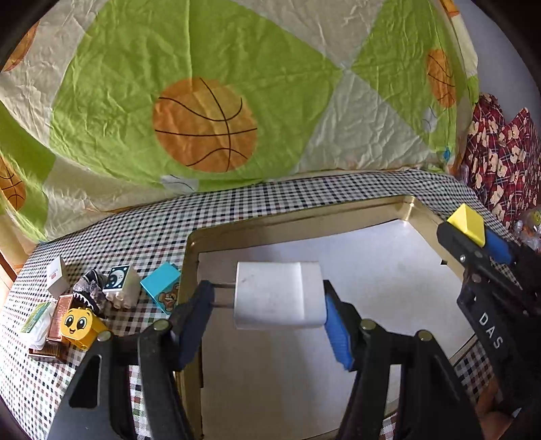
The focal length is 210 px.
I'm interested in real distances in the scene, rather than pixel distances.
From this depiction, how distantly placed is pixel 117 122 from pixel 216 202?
22.1 cm

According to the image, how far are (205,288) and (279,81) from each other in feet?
0.980

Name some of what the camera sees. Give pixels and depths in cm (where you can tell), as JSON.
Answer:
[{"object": "basketball quilt", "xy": [203, 125], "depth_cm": 26.9}, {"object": "checked cloth", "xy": [271, 200], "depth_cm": 33.4}, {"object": "small white box", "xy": [57, 276]}, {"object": "yellow face brick", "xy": [79, 327]}, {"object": "gold tray", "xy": [304, 217], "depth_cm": 22.4}, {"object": "teal bear brick", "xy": [162, 286], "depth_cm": 17.4}]

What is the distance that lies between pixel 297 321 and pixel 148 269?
219mm

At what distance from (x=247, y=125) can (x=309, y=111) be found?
0.338 ft

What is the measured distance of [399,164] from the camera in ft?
1.241

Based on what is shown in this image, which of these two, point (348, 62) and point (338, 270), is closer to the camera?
point (338, 270)

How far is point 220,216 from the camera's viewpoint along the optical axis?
1.021 ft

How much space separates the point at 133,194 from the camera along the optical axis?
1.098ft

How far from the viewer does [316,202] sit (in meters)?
0.315

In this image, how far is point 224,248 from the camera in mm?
226

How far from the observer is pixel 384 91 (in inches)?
10.85

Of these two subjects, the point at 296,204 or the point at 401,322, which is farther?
the point at 296,204

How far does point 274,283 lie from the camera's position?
105 millimetres

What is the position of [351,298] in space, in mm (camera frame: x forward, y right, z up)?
(177, 83, -64)

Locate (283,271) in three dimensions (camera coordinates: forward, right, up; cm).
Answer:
(11.0, 1.0, -2.2)

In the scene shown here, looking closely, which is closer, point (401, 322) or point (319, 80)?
point (401, 322)

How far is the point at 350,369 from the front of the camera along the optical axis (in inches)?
2.36
